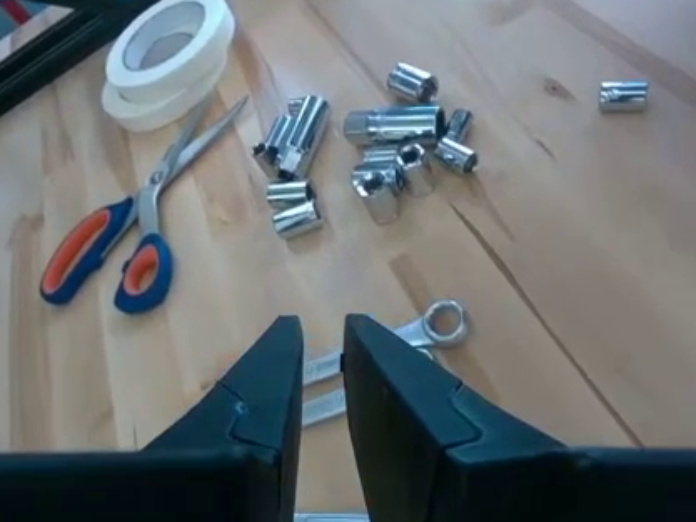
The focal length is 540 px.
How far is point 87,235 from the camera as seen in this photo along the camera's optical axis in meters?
0.374

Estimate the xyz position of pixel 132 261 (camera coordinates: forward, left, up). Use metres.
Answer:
(0.341, 0.140, 0.000)

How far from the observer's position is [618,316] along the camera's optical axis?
0.239 meters

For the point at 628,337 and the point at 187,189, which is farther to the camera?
the point at 187,189

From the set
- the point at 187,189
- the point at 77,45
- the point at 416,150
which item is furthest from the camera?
the point at 77,45

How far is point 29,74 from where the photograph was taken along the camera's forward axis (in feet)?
1.735

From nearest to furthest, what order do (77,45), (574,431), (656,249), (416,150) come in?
(574,431)
(656,249)
(416,150)
(77,45)

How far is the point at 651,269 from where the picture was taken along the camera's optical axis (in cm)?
24.4

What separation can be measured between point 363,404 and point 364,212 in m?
0.228

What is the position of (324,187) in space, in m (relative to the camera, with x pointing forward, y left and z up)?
(0.332, 0.015, 0.045)

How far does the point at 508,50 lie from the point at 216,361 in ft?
0.824

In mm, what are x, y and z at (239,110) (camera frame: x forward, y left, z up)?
(398, 81, 112)

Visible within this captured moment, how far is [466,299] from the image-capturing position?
26.5 centimetres

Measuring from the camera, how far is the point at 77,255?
0.369 m

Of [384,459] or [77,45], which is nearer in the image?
[384,459]

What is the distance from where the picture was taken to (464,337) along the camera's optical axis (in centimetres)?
25.6

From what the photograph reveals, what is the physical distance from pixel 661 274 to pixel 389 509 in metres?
0.208

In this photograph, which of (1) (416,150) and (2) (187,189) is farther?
(2) (187,189)

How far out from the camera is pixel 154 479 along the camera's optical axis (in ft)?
0.113

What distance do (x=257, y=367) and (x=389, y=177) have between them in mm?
229

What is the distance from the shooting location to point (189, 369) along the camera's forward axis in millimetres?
298

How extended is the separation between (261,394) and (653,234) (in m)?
0.232

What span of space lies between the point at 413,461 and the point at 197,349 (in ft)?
0.832
